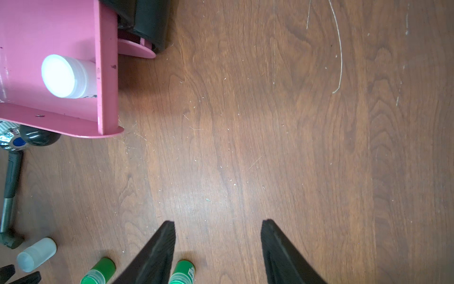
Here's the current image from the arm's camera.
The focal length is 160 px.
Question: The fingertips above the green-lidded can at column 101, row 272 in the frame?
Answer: Yes.

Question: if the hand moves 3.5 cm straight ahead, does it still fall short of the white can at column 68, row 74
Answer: Yes.

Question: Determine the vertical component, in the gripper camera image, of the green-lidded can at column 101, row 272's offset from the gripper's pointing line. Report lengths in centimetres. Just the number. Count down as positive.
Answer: +19.8

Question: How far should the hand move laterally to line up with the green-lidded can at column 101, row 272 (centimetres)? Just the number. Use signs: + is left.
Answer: +18.8

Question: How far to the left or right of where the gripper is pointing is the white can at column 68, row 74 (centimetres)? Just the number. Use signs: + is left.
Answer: +12.8

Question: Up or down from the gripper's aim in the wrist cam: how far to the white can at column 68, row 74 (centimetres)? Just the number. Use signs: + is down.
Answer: -7.4

